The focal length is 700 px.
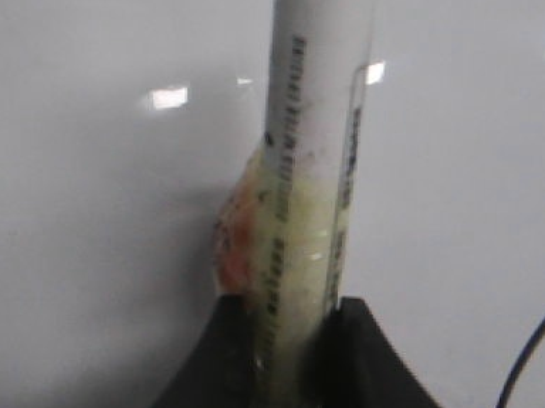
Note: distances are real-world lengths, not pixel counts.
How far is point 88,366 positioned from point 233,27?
0.08m

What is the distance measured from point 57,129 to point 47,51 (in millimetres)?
16

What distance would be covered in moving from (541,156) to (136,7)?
107mm

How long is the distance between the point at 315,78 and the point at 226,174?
6.9 centimetres

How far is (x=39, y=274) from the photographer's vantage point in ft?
0.50

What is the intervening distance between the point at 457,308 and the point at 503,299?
0.01 meters

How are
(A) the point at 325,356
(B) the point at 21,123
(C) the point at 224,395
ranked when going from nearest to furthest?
(C) the point at 224,395 → (A) the point at 325,356 → (B) the point at 21,123

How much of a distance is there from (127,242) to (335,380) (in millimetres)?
69

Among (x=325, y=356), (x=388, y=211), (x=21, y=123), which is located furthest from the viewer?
(x=388, y=211)

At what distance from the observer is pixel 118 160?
14.9cm

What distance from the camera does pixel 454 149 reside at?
0.561 feet

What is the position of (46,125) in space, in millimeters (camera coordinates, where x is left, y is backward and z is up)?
(46, -143, 16)

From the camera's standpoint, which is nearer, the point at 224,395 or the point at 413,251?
the point at 224,395

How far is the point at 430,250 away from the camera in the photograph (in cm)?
17.7

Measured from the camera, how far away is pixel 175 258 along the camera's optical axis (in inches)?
6.24

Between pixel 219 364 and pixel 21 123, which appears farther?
pixel 21 123

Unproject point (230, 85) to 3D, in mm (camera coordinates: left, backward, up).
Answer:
(9, -152, 26)

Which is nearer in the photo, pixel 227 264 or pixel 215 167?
pixel 227 264

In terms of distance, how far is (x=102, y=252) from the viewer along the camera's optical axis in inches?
6.05

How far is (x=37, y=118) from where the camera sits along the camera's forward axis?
0.14m

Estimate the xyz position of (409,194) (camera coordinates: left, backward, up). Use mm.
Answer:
(-34, -171, 2)

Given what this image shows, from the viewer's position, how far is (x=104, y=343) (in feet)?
0.52

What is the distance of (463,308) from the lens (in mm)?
183
